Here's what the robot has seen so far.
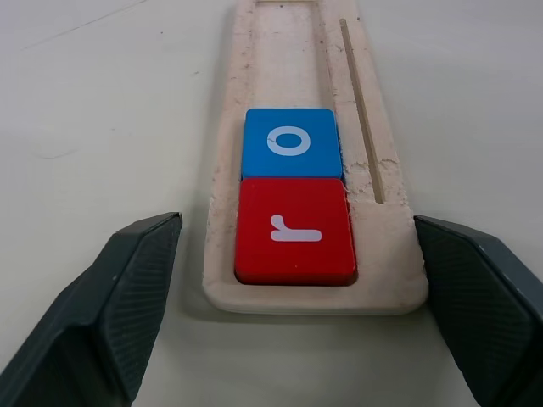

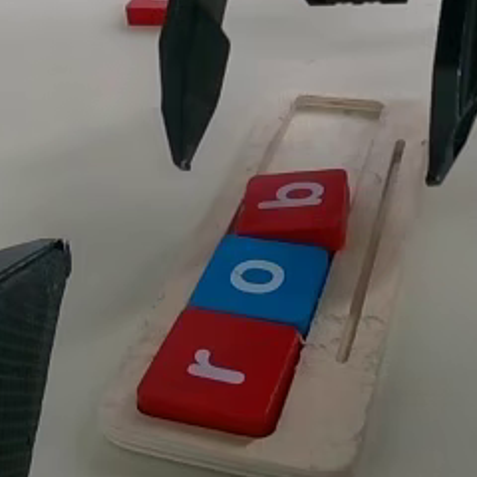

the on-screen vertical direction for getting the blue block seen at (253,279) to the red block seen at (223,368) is down
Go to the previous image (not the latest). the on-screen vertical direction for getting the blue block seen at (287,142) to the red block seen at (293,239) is down
